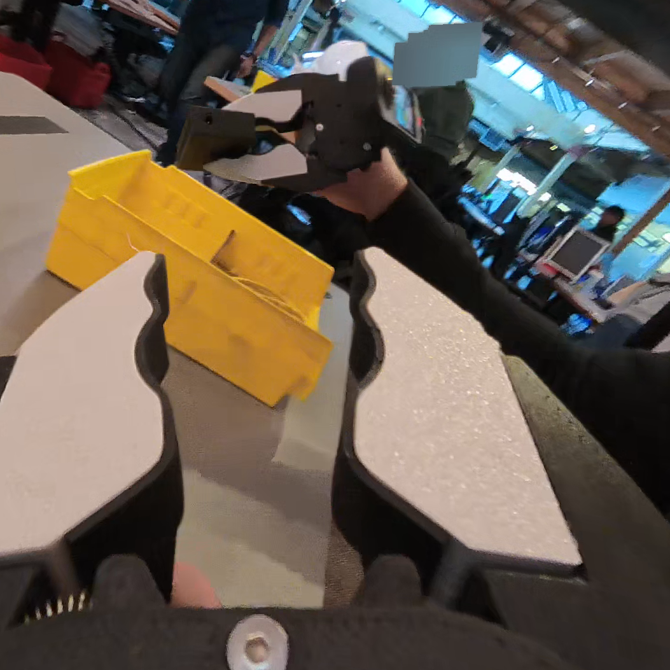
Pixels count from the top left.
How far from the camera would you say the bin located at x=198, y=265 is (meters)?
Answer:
0.431
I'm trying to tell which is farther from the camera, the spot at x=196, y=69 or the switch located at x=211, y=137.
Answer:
spot at x=196, y=69
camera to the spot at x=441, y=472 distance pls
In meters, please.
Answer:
0.075
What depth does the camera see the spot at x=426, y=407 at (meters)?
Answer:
0.085
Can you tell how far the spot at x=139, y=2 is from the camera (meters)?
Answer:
3.336
